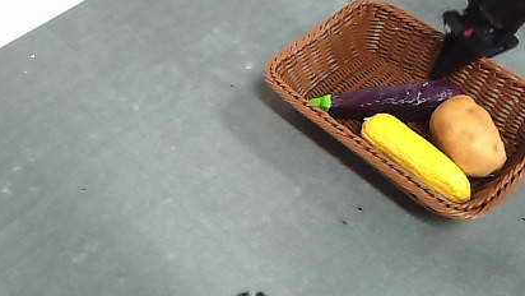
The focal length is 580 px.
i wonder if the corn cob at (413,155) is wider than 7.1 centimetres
no
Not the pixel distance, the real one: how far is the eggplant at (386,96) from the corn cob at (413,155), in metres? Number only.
0.096
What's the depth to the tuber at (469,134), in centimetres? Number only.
59.2
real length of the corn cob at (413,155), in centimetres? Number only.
13.3
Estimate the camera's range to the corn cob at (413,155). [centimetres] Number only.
58.7
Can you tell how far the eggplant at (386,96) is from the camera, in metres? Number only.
0.651
